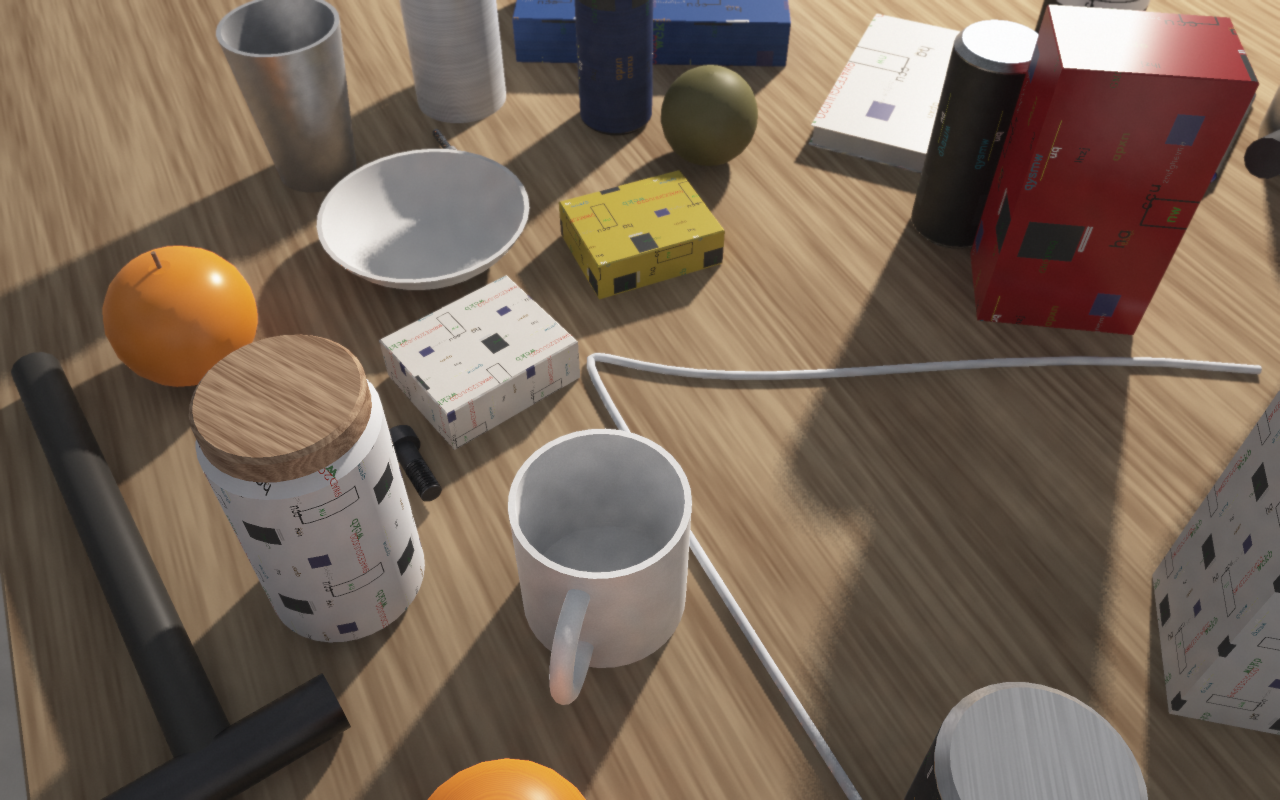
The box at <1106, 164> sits 545mm from the camera.
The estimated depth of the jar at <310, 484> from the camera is 406mm.
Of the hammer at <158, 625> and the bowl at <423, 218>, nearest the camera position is the hammer.
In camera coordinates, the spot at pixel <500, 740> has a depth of 464mm.
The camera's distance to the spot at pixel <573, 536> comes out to 530mm.
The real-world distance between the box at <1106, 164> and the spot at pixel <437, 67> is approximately 446mm.
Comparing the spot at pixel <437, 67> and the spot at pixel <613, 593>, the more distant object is the spot at pixel <437, 67>.
